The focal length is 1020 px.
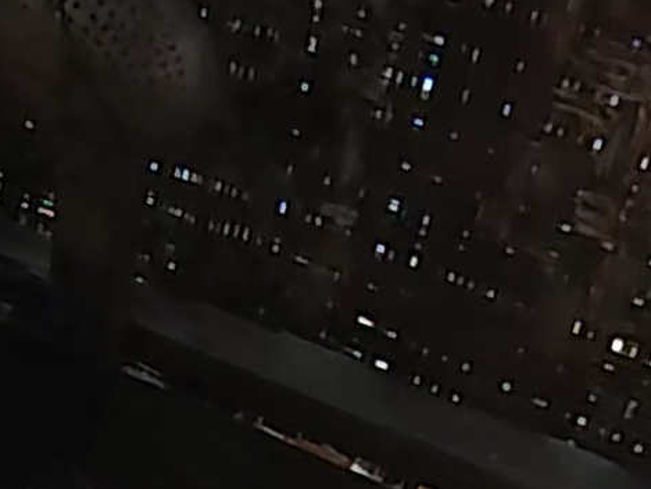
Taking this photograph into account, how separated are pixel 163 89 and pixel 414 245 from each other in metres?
0.281

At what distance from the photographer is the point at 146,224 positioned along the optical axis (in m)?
0.927

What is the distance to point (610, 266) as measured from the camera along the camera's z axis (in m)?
0.786

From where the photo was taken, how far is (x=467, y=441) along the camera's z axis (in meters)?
0.884

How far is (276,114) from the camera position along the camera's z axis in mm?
844

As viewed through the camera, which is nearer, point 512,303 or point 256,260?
point 512,303

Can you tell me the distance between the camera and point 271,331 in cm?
90.4

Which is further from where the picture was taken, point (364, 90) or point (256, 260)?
point (256, 260)

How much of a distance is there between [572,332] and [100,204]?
0.375m

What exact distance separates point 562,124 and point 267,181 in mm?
242

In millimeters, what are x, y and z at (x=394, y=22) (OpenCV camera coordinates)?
(47, -158, 780)

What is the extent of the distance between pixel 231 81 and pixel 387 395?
0.298 m

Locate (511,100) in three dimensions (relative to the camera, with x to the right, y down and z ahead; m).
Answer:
(0.129, -0.100, 0.776)

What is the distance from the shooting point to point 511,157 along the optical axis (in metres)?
0.789

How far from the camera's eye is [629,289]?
0.784m

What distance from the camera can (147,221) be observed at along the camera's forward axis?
92.7 centimetres

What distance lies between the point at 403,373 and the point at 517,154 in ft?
0.696

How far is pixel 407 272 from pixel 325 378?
122 millimetres

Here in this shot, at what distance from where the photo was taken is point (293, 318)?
922 mm

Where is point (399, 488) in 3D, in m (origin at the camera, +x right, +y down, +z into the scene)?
(0.066, 0.220, 0.926)
